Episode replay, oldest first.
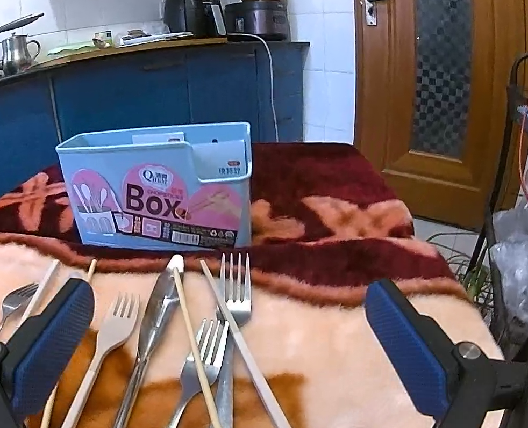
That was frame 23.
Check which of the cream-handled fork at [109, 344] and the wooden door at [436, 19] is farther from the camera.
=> the wooden door
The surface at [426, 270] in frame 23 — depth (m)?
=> approx. 0.272 m
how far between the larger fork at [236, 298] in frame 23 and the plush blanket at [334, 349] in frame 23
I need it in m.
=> approx. 0.088 m
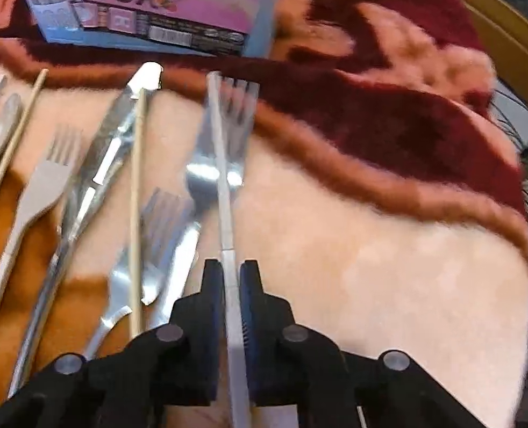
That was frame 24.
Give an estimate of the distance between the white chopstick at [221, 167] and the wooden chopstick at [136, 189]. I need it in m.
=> approx. 0.042 m
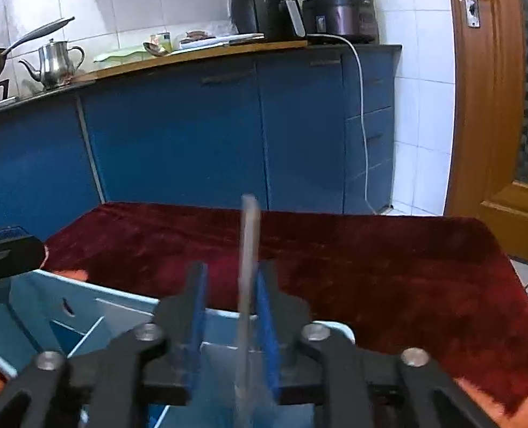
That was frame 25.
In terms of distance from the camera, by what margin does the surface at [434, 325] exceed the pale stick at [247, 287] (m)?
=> approx. 0.113 m
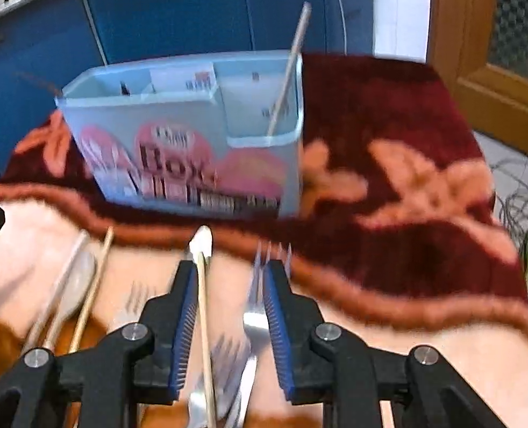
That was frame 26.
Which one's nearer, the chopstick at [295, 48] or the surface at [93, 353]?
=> the surface at [93, 353]
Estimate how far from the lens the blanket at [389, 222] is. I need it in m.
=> approx. 0.238 m
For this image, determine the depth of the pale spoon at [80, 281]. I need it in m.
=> approx. 0.222 m
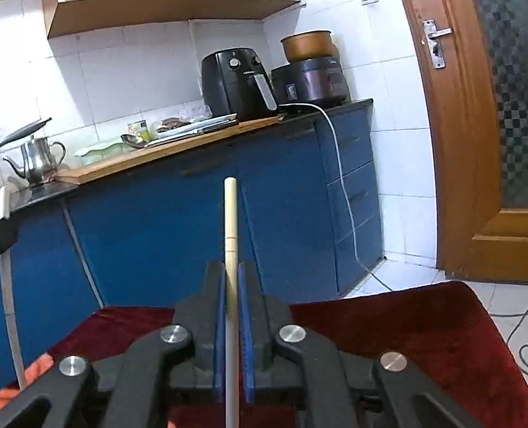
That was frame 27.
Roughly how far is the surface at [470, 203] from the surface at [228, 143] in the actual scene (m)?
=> approx. 0.944 m
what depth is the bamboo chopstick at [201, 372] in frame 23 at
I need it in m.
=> approx. 0.185 m
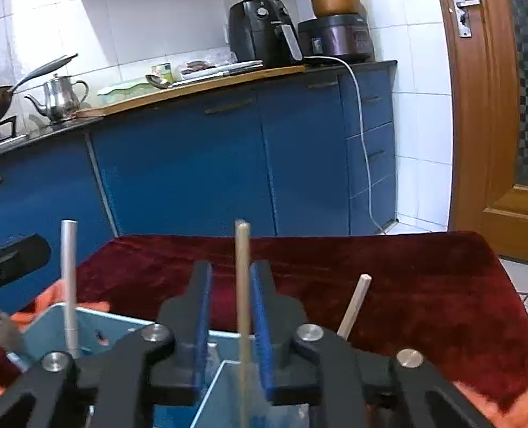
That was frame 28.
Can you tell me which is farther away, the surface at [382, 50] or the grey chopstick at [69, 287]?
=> the surface at [382, 50]
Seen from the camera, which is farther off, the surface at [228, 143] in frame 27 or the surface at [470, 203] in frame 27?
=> the surface at [470, 203] in frame 27
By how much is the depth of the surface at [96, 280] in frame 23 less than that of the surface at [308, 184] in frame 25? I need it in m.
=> 0.836 m
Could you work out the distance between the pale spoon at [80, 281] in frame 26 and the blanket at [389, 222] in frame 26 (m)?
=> approx. 0.240 m
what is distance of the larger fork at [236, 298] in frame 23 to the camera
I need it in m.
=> approx. 0.254 m
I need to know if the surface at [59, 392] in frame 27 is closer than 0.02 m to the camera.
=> no
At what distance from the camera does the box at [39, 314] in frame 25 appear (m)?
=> approx. 0.173 m
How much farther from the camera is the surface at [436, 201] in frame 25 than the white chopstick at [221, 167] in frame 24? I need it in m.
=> 1.212 m
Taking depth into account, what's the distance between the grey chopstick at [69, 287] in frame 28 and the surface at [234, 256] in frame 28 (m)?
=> approx. 0.252 m
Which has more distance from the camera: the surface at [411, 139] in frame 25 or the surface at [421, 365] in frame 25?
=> the surface at [411, 139] in frame 25
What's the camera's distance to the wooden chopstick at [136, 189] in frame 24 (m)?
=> approx. 0.147 m
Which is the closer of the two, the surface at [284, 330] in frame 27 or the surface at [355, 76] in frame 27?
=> the surface at [284, 330] in frame 27
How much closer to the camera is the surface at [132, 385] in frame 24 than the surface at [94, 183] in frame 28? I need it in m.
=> 0.589 m
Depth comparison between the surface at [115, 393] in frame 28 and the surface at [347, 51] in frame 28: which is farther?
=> the surface at [347, 51] in frame 28
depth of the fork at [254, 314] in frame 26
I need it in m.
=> approx. 0.202 m
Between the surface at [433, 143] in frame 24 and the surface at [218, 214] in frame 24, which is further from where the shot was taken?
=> the surface at [433, 143] in frame 24
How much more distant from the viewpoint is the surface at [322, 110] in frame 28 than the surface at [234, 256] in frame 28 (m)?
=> approx. 0.626 m
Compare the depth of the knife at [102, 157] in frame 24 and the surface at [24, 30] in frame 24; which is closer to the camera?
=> the knife at [102, 157] in frame 24
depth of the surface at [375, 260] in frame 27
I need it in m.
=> approx. 1.536 m
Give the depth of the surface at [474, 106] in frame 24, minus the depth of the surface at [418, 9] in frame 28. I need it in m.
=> -0.843 m
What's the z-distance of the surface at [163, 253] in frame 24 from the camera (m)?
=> approx. 0.140 m
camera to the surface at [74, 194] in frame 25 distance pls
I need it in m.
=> approx. 0.625 m
